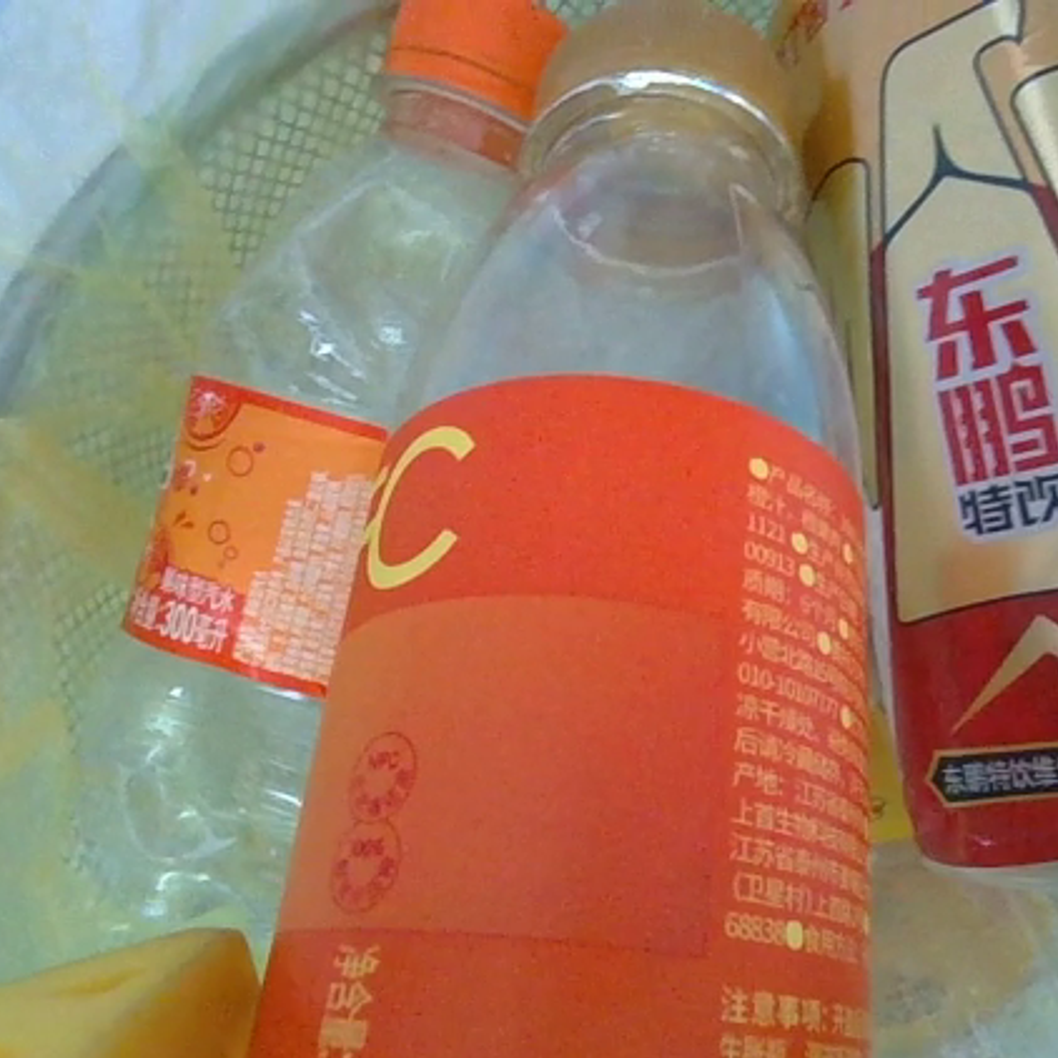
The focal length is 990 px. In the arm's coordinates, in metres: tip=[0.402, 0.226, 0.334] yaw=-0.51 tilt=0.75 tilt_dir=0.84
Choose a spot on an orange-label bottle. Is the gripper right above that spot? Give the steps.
Orange-label bottle: at (582, 753)
Where the gripper would land: (686, 976)
Gap right in the picture: about -0.012 m
Gap up in the picture: about 0.019 m
Picture right, in the arm's axes = (cos(yaw), sin(yaw)) = (cos(-0.51), sin(-0.51)) = (0.873, -0.488)
Picture up, in the arm's axes = (-sin(yaw), cos(yaw)) = (0.488, 0.873)
Move = gap right * picture right + gap up * picture up = -0.012 * (0.873, -0.488) + 0.019 * (0.488, 0.873) = (-0.001, 0.022) m
Goal = tip + move = (0.402, 0.226) + (-0.001, 0.022) = (0.401, 0.248) m
Distance to move = sqrt((-0.001)^2 + 0.022^2) = 0.022 m
Lined up (within 0.02 m)? 0.022 >= 0.02, so no
